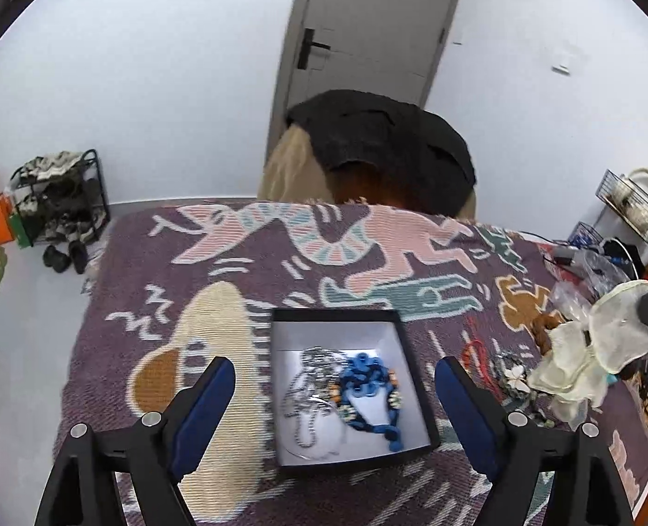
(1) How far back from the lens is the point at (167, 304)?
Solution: That's 254 mm.
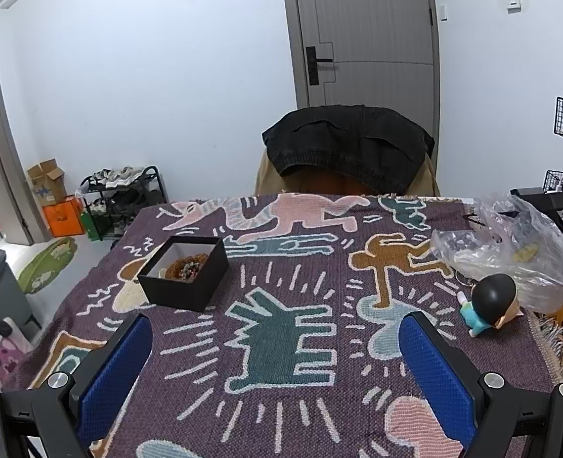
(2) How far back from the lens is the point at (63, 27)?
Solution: That's 1456 mm.
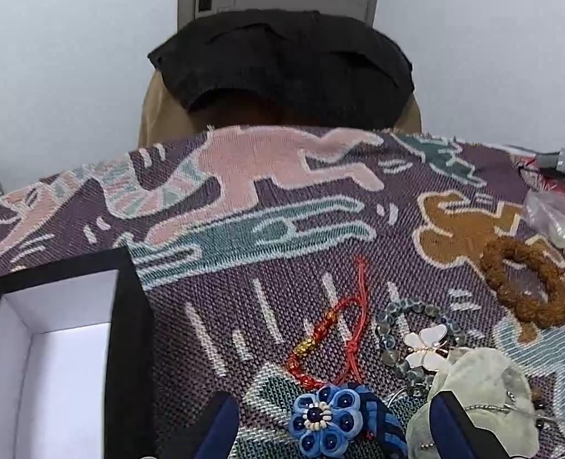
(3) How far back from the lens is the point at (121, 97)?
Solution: That's 1369 mm.
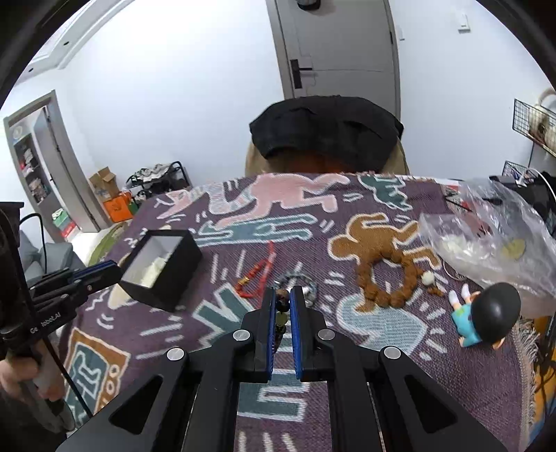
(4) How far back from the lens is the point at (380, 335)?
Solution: That's 204 mm.
